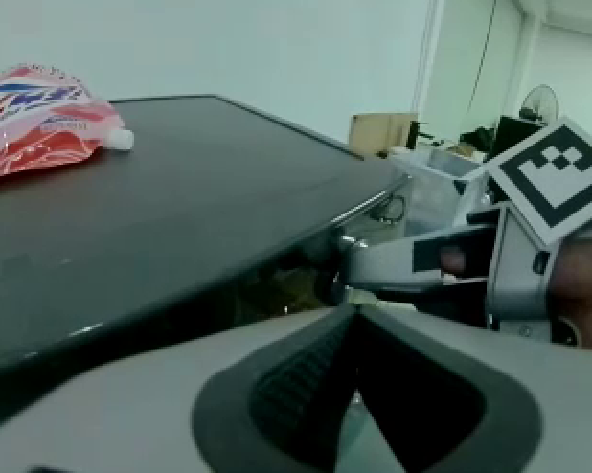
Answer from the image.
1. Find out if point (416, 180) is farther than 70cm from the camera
yes
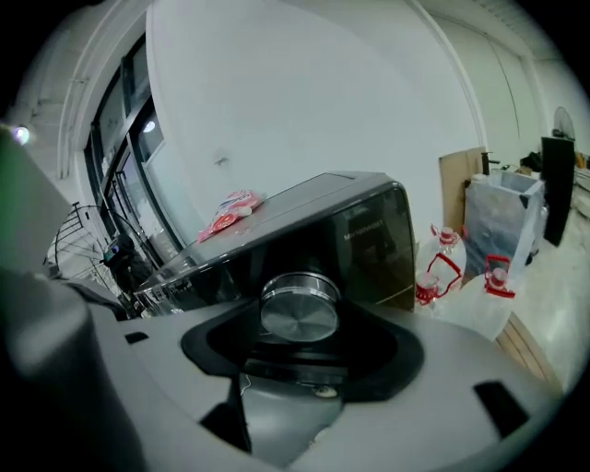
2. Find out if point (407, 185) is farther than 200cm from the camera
no
